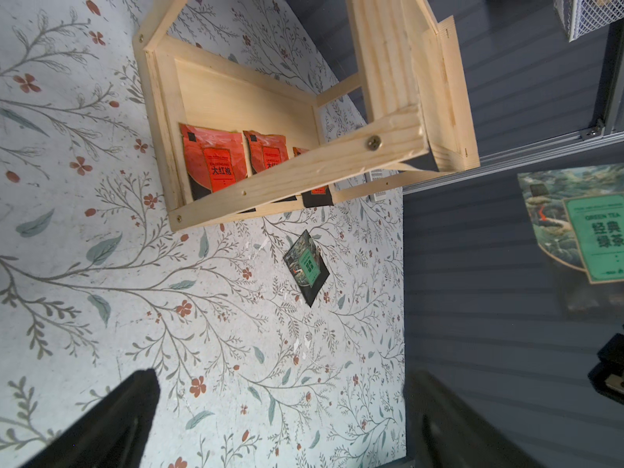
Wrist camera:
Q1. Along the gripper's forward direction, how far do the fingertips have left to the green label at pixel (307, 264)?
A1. 28.5 cm

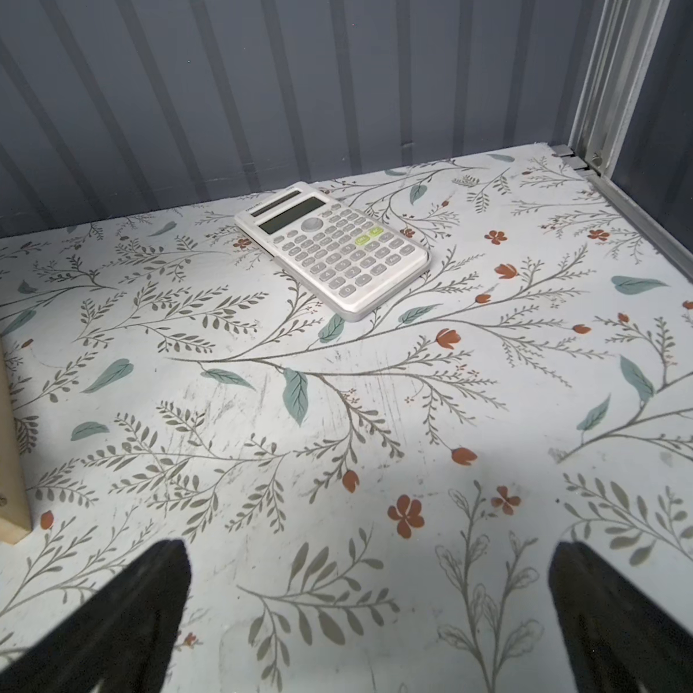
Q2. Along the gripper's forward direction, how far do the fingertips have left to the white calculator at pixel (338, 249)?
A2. 23.2 cm

